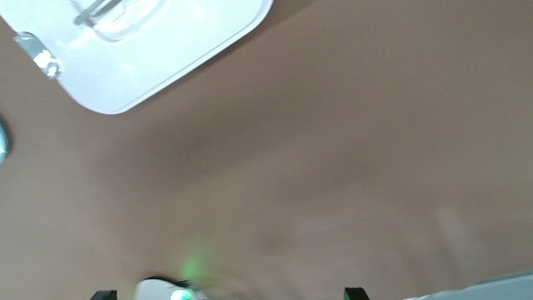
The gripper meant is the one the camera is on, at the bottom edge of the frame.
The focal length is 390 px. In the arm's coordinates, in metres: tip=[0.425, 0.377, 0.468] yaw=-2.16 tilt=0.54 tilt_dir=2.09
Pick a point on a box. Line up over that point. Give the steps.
Box: pixel (130, 1)
Where the gripper would land: (329, 17)
Offset right in the image ≈ -0.217 m
Offset up in the image ≈ 0.044 m
Image right, in the arm's axes = (cos(yaw), sin(yaw)) = (cos(-2.16), sin(-2.16)) = (-0.556, -0.831)
Image up, in the arm's axes = (-sin(yaw), cos(yaw)) = (0.831, -0.556)
Move = offset right × image right + offset up × image up = -0.217 × (-0.556, -0.831) + 0.044 × (0.831, -0.556) = (0.157, 0.156) m
Target = tip + move = (0.425, 0.377) + (0.157, 0.156) = (0.582, 0.533) m
Distance to move = √(0.157² + 0.156²) = 0.221 m
Lined up to begin with (within 0.02 m)? 0.221 ≥ 0.02, so no
